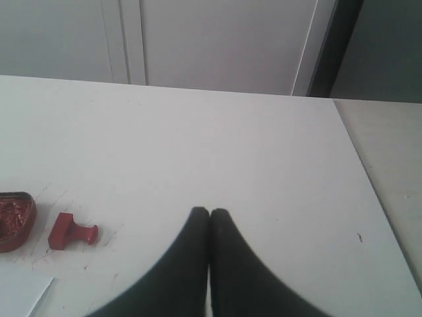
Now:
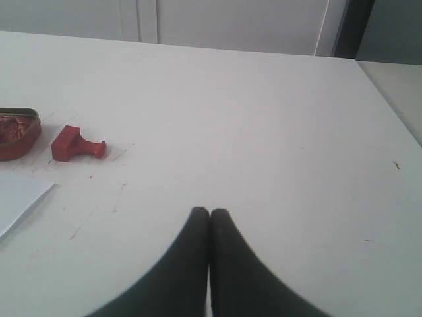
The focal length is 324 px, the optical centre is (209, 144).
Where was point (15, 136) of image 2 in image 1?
[13, 222]
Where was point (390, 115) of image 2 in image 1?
[359, 174]
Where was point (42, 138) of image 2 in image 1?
[38, 220]
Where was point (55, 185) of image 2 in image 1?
[53, 279]
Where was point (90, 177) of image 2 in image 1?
[85, 267]
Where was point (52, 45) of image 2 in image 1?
[38, 93]
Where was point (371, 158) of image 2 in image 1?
[339, 230]
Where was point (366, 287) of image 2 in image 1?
out of view
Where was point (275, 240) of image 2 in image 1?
out of view
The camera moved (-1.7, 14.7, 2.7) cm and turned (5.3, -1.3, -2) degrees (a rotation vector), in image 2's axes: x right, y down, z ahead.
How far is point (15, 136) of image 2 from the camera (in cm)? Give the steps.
Same point in image 1: (13, 222)
Lens distortion: small
Without the rotation = (13, 222) rotated by (-5.3, 1.3, 2) degrees = (15, 246)
Disparity in y = 246 - 136 = 110 px
Pixels from centre = 246 - 144 = 102 px
Depth = (focal length · move down - pixels from centre · move ahead) / disparity = (324 · 14.7 - 102 · 2.7) / 110 = (4762.8 - 275.4) / 110 = 4487.4 / 110 = 40.8 cm
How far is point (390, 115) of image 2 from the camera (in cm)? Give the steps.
Same point in image 1: (359, 174)
Lens distortion: small
Without the rotation = (359, 174) rotated by (-5.3, 1.3, 2) degrees = (368, 211)
Disparity in y = 211 - 115 = 96 px
Pixels from centre = 211 - 144 = 67 px
Depth = (focal length · move down - pixels from centre · move ahead) / disparity = (324 · 14.7 - 67 · 2.7) / 96 = (4762.8 - 180.9) / 96 = 4581.9 / 96 = 47.7 cm
